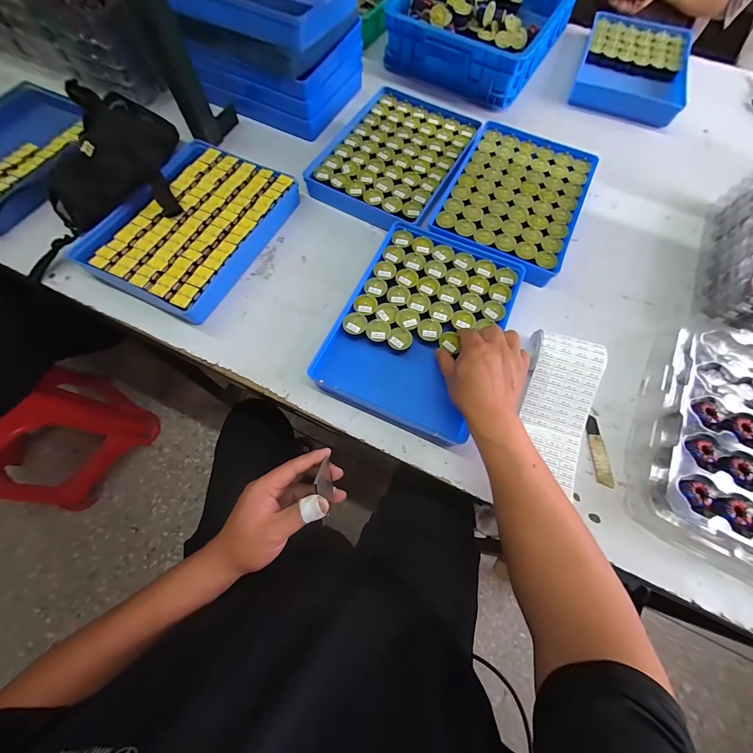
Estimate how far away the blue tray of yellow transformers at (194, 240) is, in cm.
53.9
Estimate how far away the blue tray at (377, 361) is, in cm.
49.4
